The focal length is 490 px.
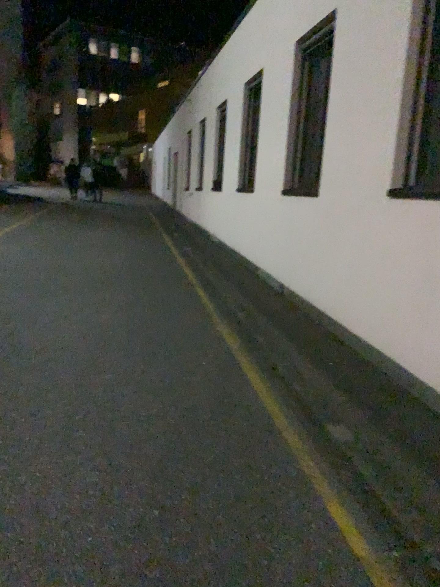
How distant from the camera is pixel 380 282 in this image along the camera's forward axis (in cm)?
373

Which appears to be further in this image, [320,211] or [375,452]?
[320,211]

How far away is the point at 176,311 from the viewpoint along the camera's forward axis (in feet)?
15.9

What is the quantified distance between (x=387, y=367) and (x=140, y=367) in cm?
182

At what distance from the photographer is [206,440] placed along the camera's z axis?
260 cm

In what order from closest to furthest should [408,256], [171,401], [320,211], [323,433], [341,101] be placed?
[323,433] → [171,401] → [408,256] → [341,101] → [320,211]

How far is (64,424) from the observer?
2.60 metres

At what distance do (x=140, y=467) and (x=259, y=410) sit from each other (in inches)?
37.2

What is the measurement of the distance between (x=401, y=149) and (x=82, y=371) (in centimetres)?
276

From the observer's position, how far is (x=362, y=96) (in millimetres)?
4133

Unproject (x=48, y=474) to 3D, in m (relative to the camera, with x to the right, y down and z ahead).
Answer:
(-0.76, 0.84, 2.18)

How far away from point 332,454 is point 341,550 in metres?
0.69

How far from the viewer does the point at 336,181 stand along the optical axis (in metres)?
4.54

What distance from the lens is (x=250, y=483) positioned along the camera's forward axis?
2.27 meters

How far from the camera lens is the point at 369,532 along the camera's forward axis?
2.03 m

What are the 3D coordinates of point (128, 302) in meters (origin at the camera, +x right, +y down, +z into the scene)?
(-0.92, 0.16, 4.96)

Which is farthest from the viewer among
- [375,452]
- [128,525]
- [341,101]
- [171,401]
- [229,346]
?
[341,101]

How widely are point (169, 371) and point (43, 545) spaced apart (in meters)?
1.74

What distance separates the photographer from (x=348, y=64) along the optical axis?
4445 mm

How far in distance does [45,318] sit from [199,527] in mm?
2782

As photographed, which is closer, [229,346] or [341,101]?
[229,346]

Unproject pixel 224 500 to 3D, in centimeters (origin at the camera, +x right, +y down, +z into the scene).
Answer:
(2, 93, 213)

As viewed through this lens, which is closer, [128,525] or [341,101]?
[128,525]
